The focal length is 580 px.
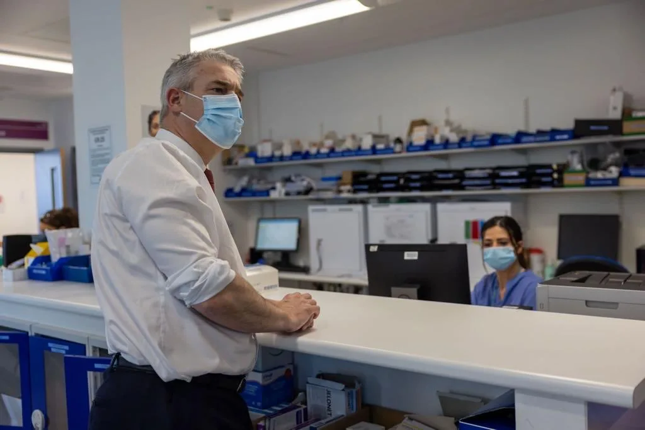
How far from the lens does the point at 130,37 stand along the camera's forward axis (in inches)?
119

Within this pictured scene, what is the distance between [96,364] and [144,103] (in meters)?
1.66

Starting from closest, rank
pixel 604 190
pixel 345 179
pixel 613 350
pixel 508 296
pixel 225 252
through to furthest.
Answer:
pixel 613 350
pixel 225 252
pixel 508 296
pixel 604 190
pixel 345 179

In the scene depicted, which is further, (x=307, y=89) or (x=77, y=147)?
(x=307, y=89)

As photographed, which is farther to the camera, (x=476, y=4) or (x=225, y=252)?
(x=476, y=4)

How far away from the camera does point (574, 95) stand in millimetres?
4391

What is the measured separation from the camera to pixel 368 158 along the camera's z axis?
205 inches

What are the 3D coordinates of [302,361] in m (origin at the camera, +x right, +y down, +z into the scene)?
(-0.07, 0.50, 2.01)

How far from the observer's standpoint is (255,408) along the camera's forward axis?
1913 millimetres

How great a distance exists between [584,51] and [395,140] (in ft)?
5.17

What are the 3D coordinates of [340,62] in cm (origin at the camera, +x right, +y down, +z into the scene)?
(17, -148, 564)

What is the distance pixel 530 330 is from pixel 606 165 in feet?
10.3

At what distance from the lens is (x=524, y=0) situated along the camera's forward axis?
13.1ft

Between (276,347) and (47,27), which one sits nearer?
(276,347)

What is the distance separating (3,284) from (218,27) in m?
2.47

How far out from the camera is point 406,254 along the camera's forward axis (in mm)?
2264

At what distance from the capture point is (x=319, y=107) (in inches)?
230

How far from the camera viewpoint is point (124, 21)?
300cm

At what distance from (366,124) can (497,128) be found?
4.15 feet

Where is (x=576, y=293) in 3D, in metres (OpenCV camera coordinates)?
(0.75, 0.23, 1.73)

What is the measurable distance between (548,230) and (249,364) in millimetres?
3649

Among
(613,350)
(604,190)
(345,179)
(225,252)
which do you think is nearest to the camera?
(613,350)

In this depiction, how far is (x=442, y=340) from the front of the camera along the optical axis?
4.33 feet
